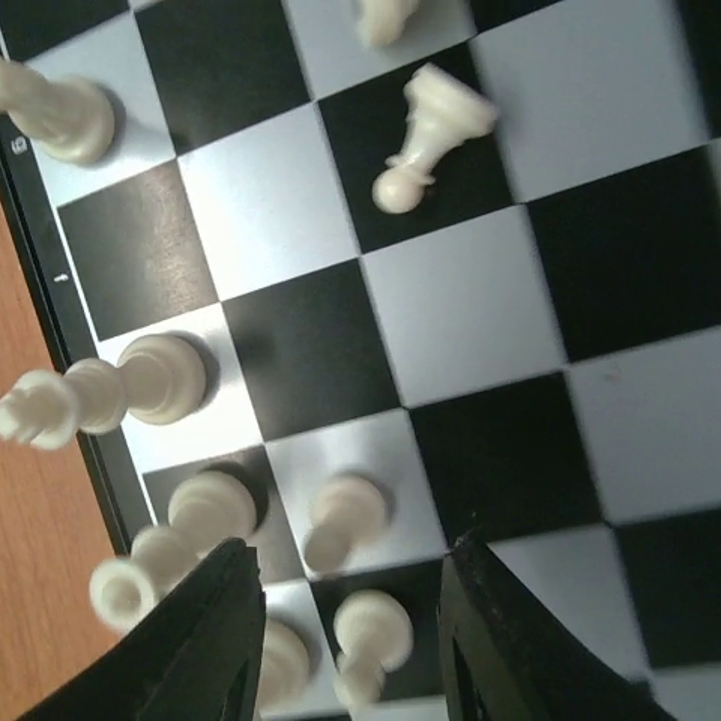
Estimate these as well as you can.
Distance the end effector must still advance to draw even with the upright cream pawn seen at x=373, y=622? Approximately 1.3 cm.
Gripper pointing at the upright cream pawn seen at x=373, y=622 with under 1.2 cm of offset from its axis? No.
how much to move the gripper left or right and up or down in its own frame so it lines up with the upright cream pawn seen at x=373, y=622 Right: 0.5 cm, down: 2.8 cm.
